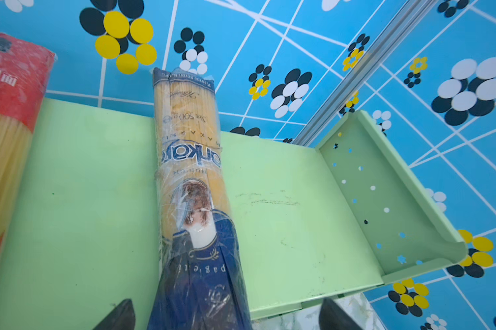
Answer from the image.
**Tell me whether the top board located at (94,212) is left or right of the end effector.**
Left

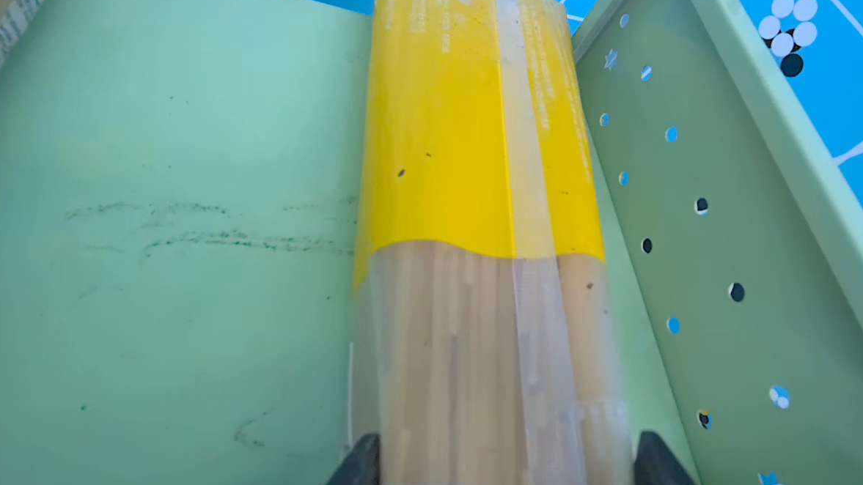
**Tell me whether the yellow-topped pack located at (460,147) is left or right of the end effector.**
Left

